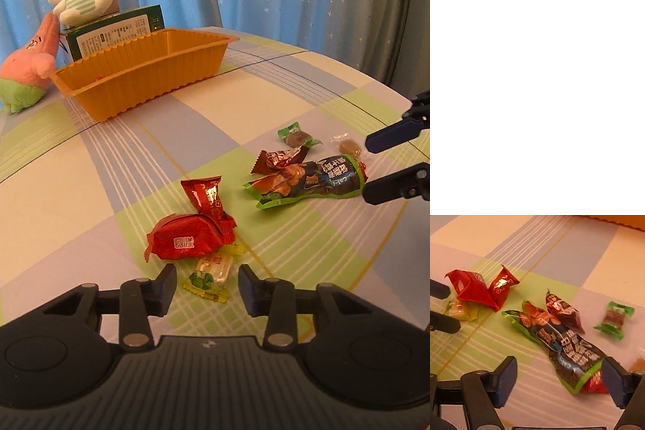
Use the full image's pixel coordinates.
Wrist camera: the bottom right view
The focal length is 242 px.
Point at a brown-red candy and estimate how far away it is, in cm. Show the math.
Pixel: (561, 312)
Edge pixels: (545, 299), (581, 325)
Size in pixels = sqrt((581 - 545)**2 + (325 - 299)**2) = 44 px
Actual size ~ 4.3 cm
Depth = focal length * actual size / size in pixels = 242 * 4.3 / 44 = 23.6 cm
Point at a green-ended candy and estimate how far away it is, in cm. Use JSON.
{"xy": [615, 319], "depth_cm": 23.2}
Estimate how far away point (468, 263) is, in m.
0.319
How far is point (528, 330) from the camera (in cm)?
22.7
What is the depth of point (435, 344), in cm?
22.8
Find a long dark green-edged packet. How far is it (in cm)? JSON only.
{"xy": [566, 345], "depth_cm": 20.7}
